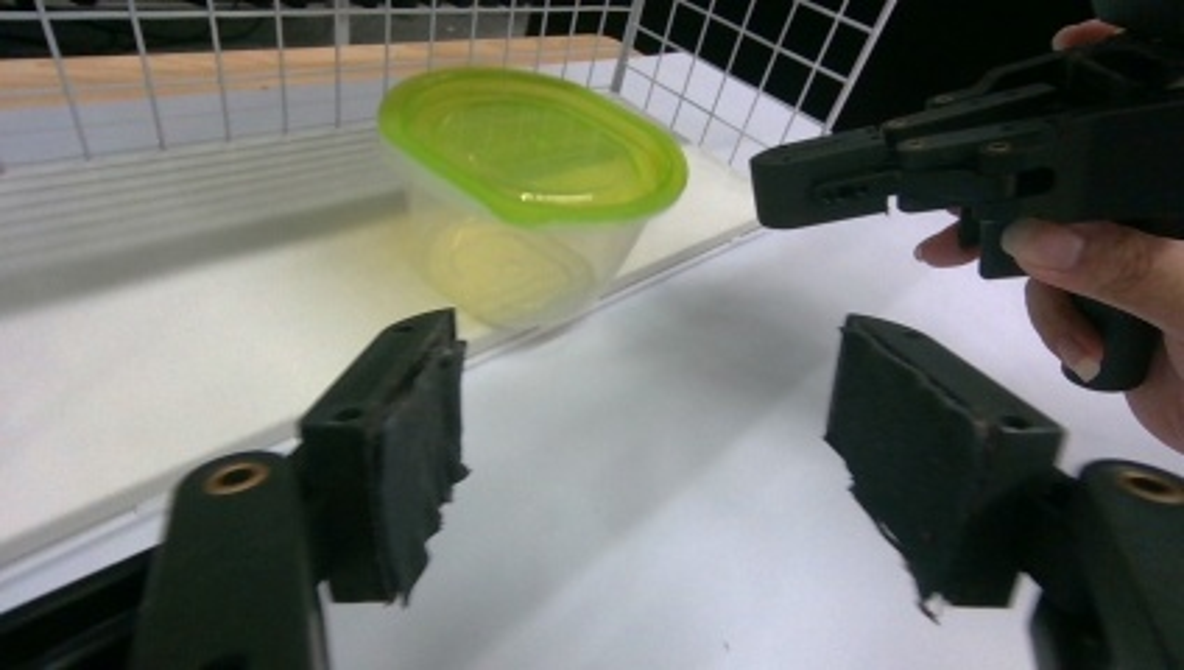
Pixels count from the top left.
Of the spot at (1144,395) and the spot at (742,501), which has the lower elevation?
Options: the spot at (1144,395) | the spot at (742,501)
the spot at (742,501)
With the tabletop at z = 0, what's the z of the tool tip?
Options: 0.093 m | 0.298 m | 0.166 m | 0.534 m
0.093 m
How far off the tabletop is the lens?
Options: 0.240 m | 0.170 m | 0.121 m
0.170 m
